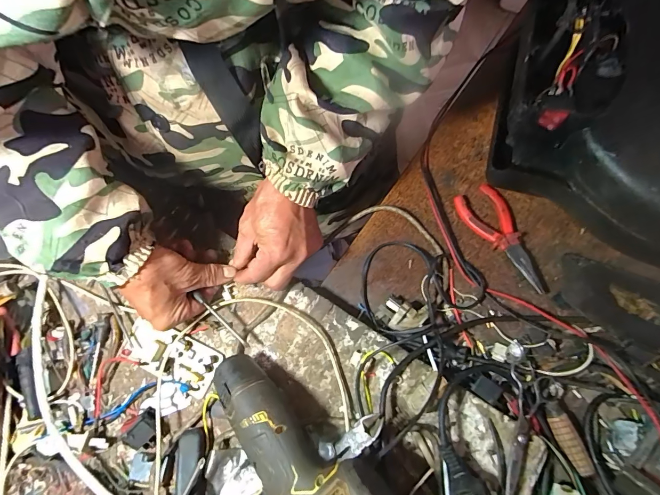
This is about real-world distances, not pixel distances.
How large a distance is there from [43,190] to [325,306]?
0.278m

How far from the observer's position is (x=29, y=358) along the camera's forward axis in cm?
37.4

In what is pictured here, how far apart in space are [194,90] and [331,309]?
263 mm

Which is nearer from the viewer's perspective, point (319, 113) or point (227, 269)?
point (319, 113)

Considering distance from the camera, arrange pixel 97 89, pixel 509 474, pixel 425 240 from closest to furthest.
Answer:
1. pixel 509 474
2. pixel 97 89
3. pixel 425 240

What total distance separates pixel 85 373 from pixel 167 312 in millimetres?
140

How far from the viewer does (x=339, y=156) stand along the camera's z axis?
0.333 meters

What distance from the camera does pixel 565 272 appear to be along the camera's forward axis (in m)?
0.391

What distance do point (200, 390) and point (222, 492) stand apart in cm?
9.7

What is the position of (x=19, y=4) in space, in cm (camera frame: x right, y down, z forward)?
(-16.0, -12.5, 18.0)

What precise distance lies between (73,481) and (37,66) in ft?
1.278

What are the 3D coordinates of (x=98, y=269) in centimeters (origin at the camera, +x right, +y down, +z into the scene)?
(-20.0, 1.9, 30.3)

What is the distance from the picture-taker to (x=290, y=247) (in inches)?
14.09

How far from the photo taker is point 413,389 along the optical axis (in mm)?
364

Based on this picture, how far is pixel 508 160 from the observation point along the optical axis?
40.5 cm

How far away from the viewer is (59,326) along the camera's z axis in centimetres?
41.2

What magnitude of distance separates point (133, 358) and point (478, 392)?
0.369m

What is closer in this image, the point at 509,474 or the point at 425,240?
the point at 509,474

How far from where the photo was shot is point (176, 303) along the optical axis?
35.4 centimetres

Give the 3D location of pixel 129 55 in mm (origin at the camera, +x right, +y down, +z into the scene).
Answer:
(-182, -174, 317)

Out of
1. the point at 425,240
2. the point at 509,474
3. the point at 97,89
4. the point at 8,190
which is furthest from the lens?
the point at 425,240

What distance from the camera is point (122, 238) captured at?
300 millimetres

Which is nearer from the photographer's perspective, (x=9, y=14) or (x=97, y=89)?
(x=9, y=14)
